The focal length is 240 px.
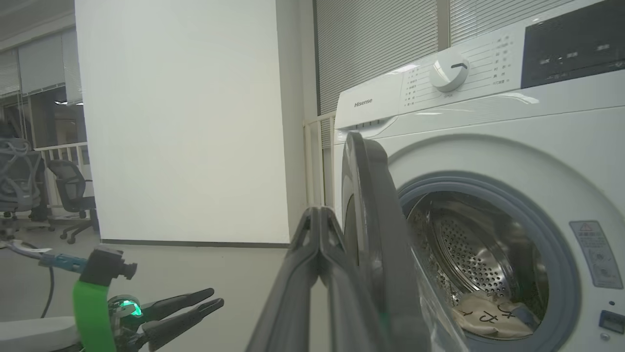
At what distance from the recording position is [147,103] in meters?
2.045

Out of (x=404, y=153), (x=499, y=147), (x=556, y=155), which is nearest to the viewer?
(x=556, y=155)

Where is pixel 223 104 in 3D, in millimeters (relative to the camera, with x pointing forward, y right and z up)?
(2003, -724, 746)

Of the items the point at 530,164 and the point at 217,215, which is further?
the point at 217,215

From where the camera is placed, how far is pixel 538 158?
0.957 feet

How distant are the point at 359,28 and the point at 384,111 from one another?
1685mm

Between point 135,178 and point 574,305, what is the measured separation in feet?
8.608

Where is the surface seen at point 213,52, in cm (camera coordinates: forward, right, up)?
(192.0, -78.1, 114.1)

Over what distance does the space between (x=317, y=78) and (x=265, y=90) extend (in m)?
0.495

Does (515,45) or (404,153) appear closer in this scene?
(515,45)

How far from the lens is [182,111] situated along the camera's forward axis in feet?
6.700

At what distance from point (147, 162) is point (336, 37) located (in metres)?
1.921

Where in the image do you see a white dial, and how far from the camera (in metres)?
(449, 72), 0.367 metres

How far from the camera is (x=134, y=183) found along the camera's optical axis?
6.907 feet

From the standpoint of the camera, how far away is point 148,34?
1.918m

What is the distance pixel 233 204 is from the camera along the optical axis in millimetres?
2004

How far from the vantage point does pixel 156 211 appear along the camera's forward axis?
6.879 feet

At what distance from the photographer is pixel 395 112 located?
466 mm
